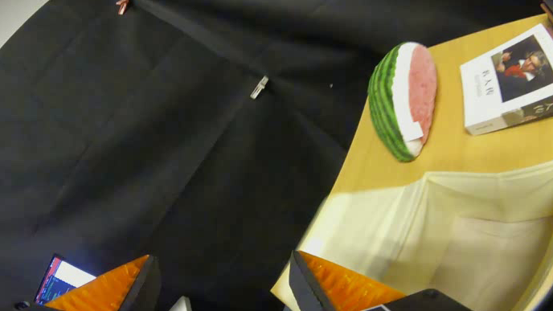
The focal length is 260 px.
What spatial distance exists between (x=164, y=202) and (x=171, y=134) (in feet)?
0.97

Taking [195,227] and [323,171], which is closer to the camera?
[195,227]

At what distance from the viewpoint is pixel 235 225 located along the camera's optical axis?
1.00 meters

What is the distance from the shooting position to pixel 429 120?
501 mm

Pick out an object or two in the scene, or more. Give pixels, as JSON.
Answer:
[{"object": "table", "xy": [454, 148]}]

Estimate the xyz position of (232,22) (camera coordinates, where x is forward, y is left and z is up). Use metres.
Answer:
(0.872, 0.143, 0.576)

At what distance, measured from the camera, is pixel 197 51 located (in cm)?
96.5

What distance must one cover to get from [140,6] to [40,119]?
0.70 metres

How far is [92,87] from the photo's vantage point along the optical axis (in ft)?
2.59

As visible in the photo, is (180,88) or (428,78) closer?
(428,78)

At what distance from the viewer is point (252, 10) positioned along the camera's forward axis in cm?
78.2

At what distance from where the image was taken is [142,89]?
0.87 metres

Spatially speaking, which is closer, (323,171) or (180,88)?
(180,88)

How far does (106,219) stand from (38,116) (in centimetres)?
54.5

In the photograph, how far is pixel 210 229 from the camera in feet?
3.14

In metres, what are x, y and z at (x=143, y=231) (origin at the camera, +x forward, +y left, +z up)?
(0.847, 0.478, -0.331)

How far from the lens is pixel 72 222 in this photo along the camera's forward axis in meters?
0.73

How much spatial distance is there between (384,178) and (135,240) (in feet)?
2.84
